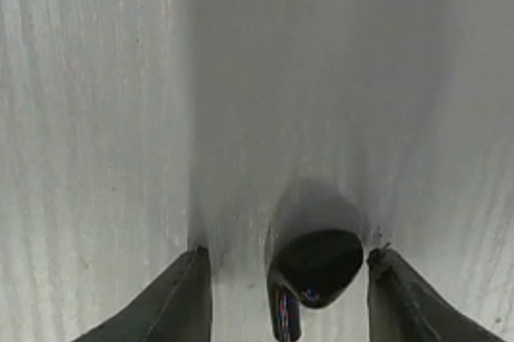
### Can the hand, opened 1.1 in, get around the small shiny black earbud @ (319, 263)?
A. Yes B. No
A. Yes

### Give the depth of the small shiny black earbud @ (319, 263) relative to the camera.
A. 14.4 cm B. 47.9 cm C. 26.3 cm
A. 14.4 cm

